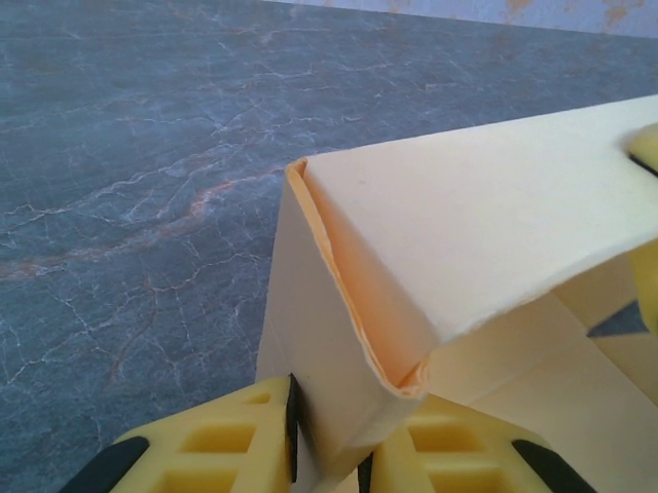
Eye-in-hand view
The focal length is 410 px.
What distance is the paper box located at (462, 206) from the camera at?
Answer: 6.6 cm
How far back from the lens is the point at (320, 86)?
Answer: 29.3 cm
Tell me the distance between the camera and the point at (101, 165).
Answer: 20.3 cm
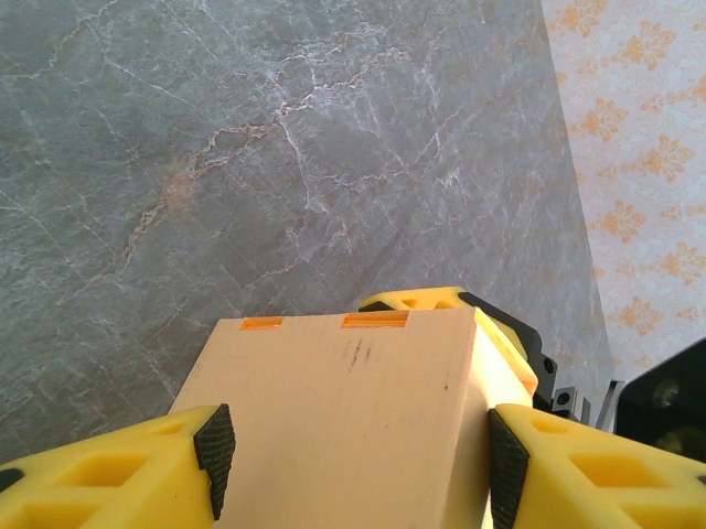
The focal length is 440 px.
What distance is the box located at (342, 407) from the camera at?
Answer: 10.0 cm
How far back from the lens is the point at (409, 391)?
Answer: 9.2 cm
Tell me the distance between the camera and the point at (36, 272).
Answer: 11.8 cm
